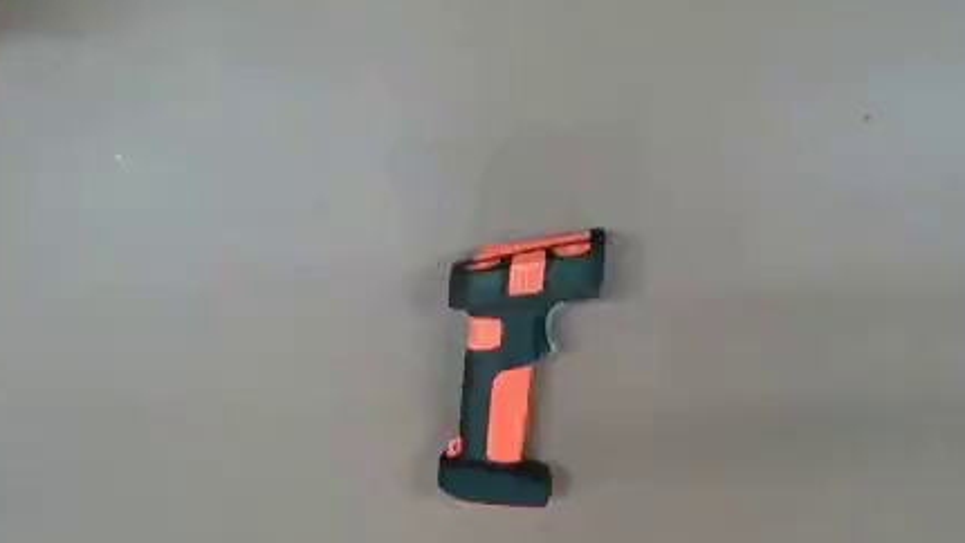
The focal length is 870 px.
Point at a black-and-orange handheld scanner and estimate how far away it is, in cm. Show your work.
Location: (508, 286)
Edges: (513, 506), (529, 241)
Size in pixels = √((529 - 513)² + (506 - 241)²) = 265 px
True size ≈ 18.2 cm
Depth = focal length · true size / size in pixels = 870 · 18.2 / 265 = 59.8 cm
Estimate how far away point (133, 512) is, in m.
0.620
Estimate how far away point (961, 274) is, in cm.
61.4
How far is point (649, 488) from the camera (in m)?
0.630
